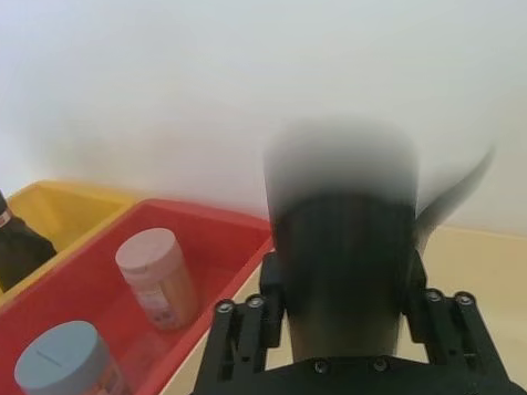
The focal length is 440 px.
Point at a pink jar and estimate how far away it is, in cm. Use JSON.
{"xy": [148, 259], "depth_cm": 34.8}
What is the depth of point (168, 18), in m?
0.355
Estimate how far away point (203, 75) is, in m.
0.373
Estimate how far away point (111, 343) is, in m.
0.379
